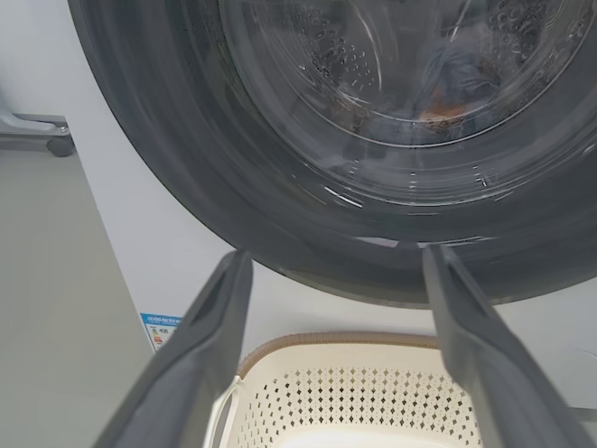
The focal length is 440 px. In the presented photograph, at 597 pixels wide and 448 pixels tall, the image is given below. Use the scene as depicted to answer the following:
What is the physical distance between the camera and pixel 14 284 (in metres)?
0.74

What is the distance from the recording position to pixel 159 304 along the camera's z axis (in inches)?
19.98

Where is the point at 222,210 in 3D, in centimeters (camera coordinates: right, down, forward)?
(-6.2, -1.1, 37.1)

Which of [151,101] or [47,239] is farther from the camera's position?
[47,239]

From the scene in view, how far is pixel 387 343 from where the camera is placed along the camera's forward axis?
472mm

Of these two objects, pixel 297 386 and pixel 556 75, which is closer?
pixel 556 75

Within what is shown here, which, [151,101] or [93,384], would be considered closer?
[151,101]

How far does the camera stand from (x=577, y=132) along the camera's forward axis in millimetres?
334

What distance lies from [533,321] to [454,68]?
10.67 inches

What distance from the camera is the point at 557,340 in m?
0.45

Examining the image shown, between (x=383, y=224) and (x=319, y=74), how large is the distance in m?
0.14

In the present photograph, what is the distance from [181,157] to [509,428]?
1.066 feet

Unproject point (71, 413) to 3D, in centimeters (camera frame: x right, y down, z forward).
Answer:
(-27.9, 23.3, 56.1)

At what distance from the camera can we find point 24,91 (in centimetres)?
95.7

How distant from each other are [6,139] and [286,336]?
41.24 inches

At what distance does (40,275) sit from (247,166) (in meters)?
0.57

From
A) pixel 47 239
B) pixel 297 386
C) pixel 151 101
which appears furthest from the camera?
pixel 47 239

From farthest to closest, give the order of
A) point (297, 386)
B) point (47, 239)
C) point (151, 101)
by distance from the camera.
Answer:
point (47, 239), point (297, 386), point (151, 101)

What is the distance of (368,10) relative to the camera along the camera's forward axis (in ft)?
1.15

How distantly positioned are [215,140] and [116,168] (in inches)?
4.75

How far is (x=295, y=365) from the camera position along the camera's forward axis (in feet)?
1.59

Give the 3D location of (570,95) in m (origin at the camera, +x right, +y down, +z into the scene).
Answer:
(0.217, -0.103, 0.331)

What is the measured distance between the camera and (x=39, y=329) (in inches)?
26.20
